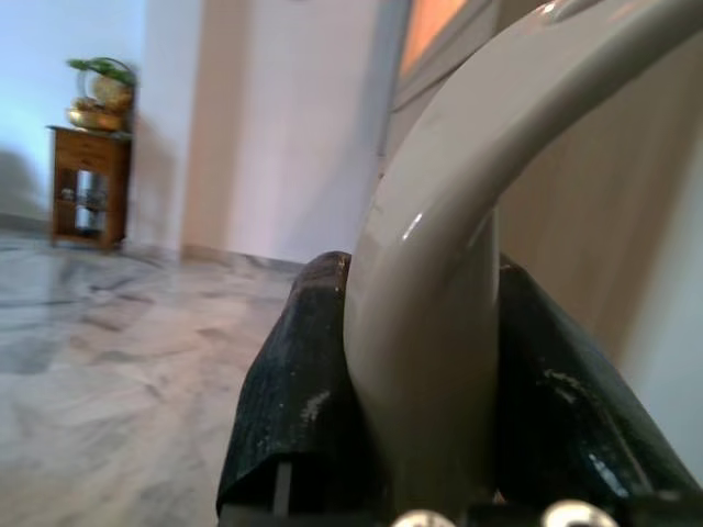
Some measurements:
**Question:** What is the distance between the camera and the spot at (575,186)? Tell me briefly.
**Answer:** 82.3cm.

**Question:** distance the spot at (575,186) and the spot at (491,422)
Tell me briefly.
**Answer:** 86.8cm

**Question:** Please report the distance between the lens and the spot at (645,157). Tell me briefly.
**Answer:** That's 81.9cm.

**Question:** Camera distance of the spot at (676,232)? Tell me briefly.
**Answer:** It's 84.0cm away.

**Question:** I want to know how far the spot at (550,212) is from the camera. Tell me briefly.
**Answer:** It's roughly 83.2cm from the lens.

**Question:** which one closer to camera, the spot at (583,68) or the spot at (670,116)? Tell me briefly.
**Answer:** The nearer one is the spot at (583,68).

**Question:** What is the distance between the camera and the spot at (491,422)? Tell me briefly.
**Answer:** Looks like 6.4cm.

